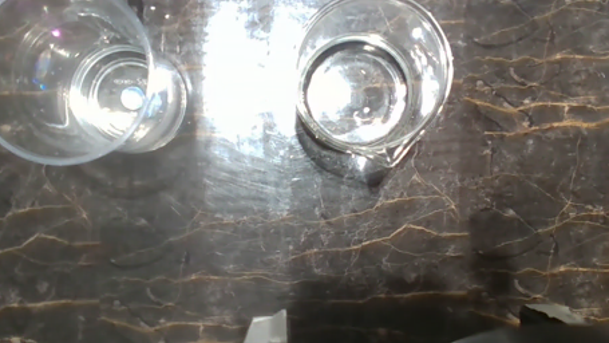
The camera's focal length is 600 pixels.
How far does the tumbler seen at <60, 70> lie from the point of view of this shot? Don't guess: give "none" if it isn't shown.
0.352 meters
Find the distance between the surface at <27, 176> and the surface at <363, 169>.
0.235 meters
